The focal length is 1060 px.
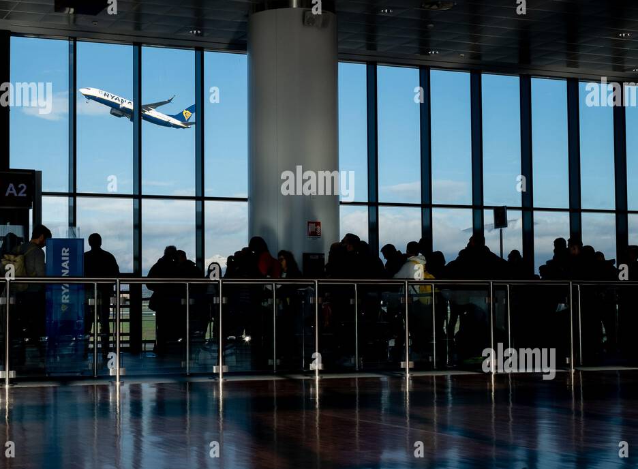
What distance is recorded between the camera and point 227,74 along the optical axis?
1984cm

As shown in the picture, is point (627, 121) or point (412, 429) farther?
point (627, 121)

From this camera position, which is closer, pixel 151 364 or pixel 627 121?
pixel 151 364

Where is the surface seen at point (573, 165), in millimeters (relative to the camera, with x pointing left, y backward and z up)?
(-5479, -22719, 1475)

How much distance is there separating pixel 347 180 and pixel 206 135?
9.73 feet

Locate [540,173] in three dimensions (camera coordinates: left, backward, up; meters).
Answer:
(-4.72, -22.46, 1.30)

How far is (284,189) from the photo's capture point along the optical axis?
1604 centimetres

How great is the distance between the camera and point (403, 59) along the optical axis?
2074 centimetres

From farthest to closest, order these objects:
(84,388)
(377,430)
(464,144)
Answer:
(464,144) > (84,388) > (377,430)

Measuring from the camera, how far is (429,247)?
1408cm

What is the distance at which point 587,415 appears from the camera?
8.42m

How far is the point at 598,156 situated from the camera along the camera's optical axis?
2297 cm

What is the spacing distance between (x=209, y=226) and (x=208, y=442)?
42.8 ft

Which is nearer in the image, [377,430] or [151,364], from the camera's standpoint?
[377,430]

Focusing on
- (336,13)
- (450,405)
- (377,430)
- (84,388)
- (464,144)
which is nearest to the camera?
(377,430)

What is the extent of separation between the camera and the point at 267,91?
16.0m

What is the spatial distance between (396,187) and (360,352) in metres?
8.95

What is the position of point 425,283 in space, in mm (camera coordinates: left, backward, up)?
(-1272, -12608, -589)

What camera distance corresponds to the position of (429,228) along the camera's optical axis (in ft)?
70.2

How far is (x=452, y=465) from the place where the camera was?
5872 millimetres

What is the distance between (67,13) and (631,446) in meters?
12.7

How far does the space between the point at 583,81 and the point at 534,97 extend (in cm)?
129

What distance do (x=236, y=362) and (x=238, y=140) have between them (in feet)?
27.8
